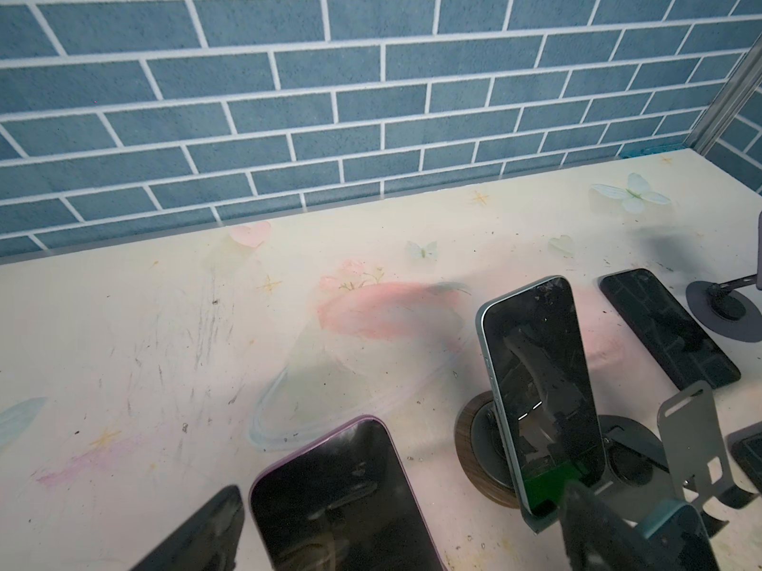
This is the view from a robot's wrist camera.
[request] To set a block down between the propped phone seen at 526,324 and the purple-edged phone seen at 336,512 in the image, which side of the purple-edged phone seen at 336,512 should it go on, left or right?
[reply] right
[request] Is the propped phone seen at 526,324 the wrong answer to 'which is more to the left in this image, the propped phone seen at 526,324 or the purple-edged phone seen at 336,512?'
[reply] yes
